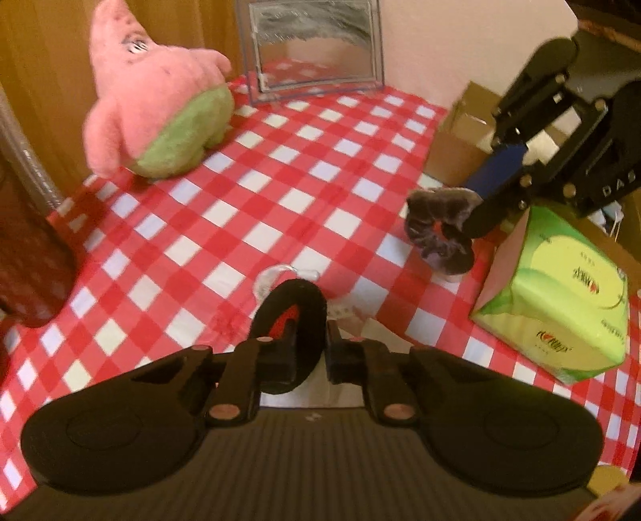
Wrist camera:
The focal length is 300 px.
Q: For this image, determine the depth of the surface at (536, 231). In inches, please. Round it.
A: 7 inches
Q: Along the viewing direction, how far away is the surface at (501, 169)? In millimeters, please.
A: 137 millimeters
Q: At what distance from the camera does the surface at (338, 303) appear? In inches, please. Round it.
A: 9 inches
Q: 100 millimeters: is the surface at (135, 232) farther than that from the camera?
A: yes
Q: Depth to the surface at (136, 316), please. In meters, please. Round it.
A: 0.23 meters
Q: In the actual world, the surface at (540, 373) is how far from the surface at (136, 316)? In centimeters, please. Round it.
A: 36 centimeters
